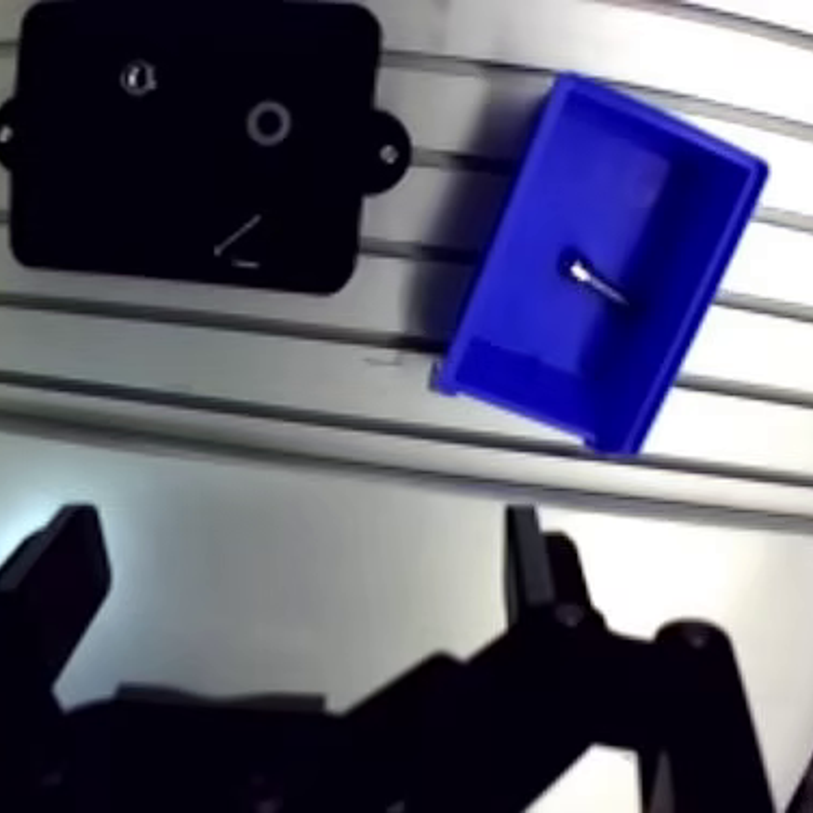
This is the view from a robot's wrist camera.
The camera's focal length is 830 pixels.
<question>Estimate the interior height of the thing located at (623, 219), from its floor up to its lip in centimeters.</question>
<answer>7.3</answer>
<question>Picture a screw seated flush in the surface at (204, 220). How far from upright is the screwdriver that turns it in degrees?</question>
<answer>1</answer>
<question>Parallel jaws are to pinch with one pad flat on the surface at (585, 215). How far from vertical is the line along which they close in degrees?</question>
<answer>2</answer>
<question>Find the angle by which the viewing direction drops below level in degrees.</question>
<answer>71</answer>
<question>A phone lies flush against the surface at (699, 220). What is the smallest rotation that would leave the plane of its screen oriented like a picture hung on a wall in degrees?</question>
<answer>7</answer>
